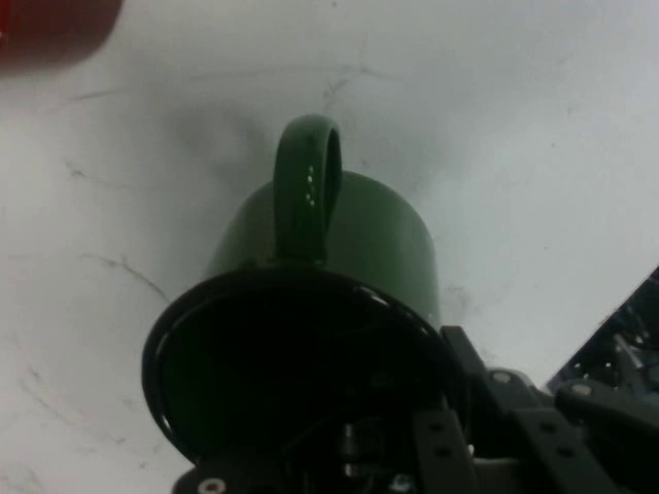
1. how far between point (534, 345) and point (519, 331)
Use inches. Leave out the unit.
0.4
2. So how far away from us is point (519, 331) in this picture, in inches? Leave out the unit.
11.7
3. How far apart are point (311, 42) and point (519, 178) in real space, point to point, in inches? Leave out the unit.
4.2
